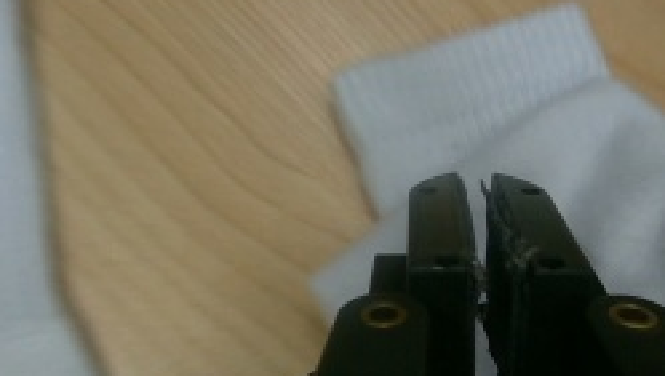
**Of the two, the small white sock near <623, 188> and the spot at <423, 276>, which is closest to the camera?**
spot at <423, 276>

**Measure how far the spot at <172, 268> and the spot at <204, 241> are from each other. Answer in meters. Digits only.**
0.009

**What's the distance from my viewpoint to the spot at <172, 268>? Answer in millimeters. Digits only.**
138

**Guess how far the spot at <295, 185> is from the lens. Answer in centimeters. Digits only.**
14.3

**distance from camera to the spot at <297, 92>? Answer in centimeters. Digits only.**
15.3

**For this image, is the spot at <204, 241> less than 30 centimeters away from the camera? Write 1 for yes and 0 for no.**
1

